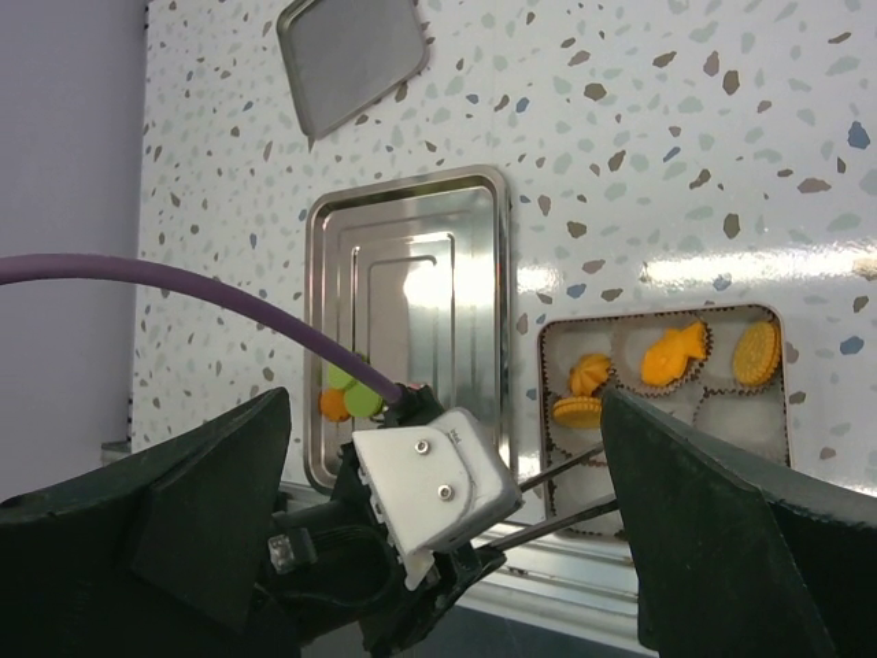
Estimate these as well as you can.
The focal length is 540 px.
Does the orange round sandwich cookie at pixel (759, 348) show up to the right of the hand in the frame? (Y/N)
Y
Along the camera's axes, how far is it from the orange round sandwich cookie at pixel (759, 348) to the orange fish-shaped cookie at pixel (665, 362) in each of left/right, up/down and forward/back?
54 mm to the left; 12 mm down; 39 mm forward
